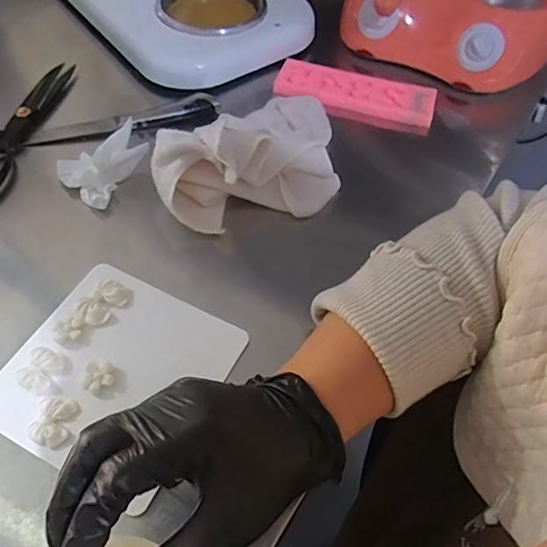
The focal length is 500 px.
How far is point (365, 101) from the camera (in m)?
0.543
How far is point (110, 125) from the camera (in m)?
0.498
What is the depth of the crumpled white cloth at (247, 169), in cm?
47.0
